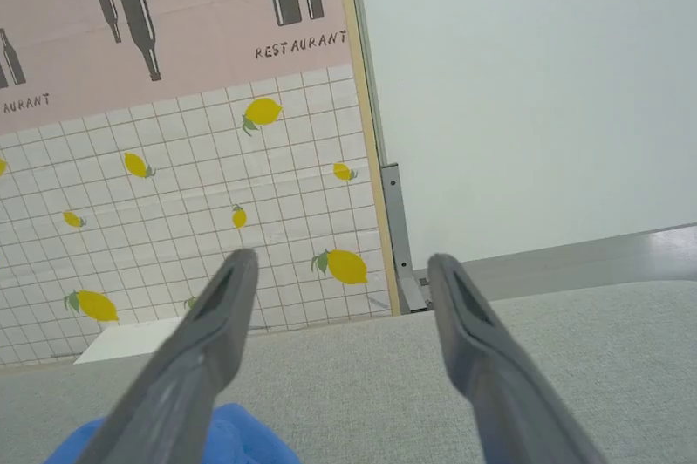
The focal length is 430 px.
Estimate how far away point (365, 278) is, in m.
0.939
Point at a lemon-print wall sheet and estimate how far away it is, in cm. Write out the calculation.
Pixel: (69, 246)
Edge pixels: (80, 118), (119, 322)
Size in pixels = √((119 − 80)² + (322 − 118)²) = 208 px
True size ≈ 46.6 cm
Distance = focal length × true size / size in pixels = 430 × 46.6 / 208 = 96.3 cm
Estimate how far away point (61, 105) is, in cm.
83.4
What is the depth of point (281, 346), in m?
0.421
